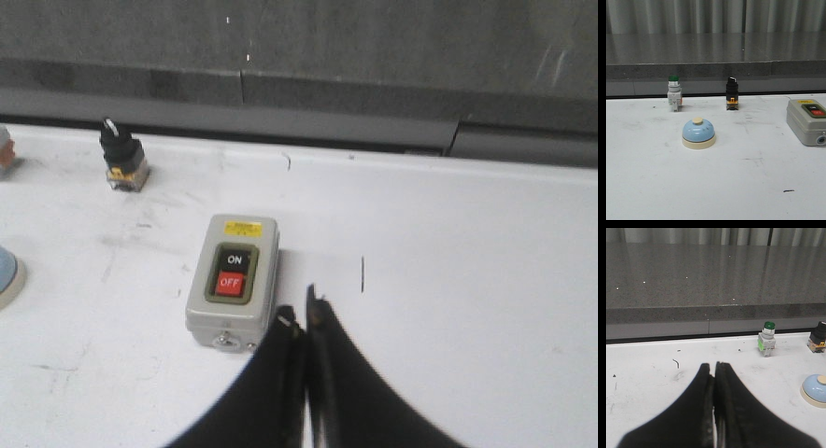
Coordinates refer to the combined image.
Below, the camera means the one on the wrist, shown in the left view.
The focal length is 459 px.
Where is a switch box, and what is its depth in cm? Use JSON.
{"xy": [232, 281], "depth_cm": 33.2}
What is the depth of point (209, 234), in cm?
36.4
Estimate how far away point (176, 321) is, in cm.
36.8
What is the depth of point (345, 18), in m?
0.523
